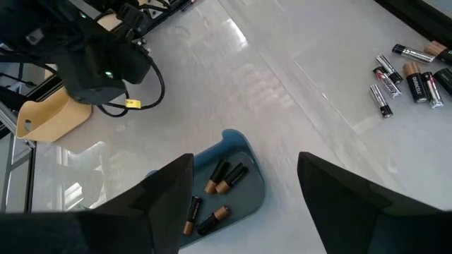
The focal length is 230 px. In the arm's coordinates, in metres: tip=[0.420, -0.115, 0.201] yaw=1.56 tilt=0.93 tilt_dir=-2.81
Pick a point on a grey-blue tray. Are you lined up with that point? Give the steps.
Grey-blue tray: at (240, 194)
Going straight down, the gripper lands at: (303, 215)
Gap right in the image ~ -0.073 m
Gap up in the image ~ 0.029 m
Image right, in the arm's axes = (cos(yaw), sin(yaw)) = (cos(1.56), sin(1.56)) = (0.011, 1.000)
Image up, in the arm's axes = (-sin(yaw), cos(yaw)) = (-1.000, 0.011)
Move = gap right * image right + gap up * image up = -0.073 * (0.011, 1.000) + 0.029 * (-1.000, 0.011) = (-0.030, -0.073) m
Target = tip + move = (0.420, -0.115) + (-0.030, -0.073) = (0.390, -0.188) m
Distance to move = sqrt((-0.030)**2 + (-0.073)**2) = 0.079 m
Lined up (within 0.02 m)? 0.079 >= 0.02, so no
